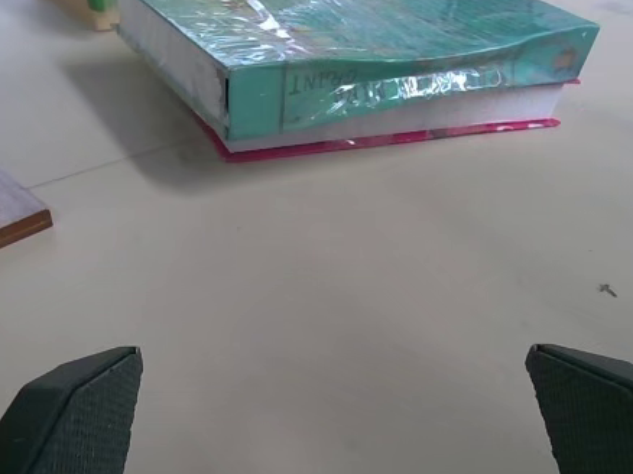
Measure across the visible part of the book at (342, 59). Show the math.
Real span ~ 24.4 cm
Endpoints: (149, 59), (584, 59)
Span in pixels = 584 - 149 = 435 px
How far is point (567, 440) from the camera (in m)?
0.090
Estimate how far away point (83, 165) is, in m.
0.256
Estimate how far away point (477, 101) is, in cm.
32.0
